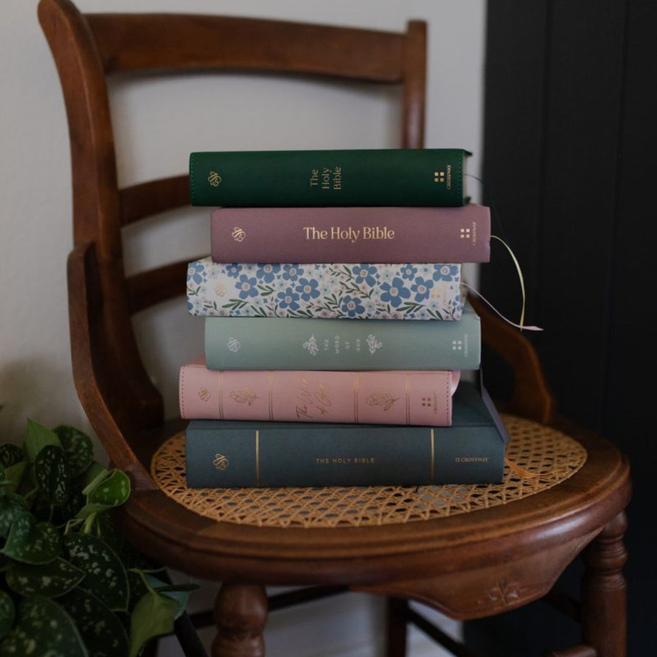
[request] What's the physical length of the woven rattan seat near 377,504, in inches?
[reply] approx. 12.3 inches
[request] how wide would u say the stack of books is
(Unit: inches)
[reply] approx. 10.0 inches
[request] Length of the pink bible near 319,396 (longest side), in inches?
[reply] approx. 8.1 inches
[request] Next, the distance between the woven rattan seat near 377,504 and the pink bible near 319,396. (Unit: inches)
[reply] approx. 3.8 inches
